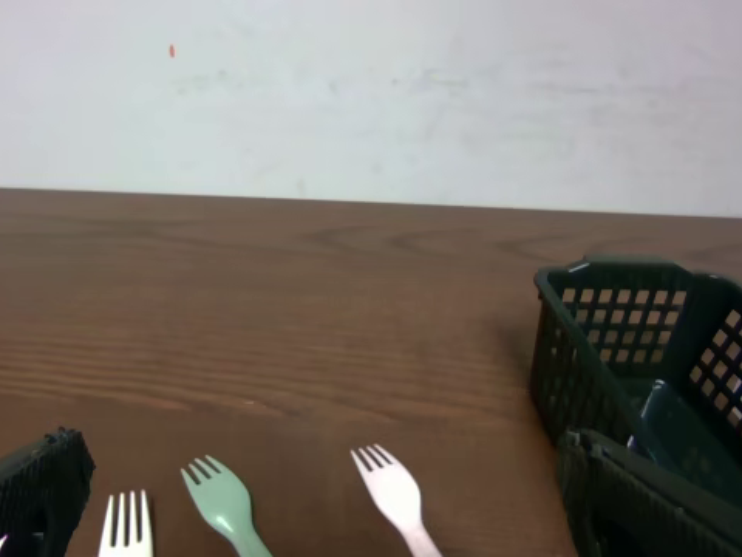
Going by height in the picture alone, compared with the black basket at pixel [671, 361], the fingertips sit lower.
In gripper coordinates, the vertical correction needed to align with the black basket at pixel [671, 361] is 4.9 inches down.
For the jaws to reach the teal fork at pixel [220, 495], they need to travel 2.0 inches to the left, 5.7 inches down and 4.5 inches forward.
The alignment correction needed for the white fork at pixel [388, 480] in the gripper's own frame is 1.5 inches to the right and 5.8 inches down.
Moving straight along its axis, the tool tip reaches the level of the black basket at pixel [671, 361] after 8.2 inches.
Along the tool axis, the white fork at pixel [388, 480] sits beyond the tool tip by 5.0 inches.
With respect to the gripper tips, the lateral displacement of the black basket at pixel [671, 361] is 9.4 inches to the right.
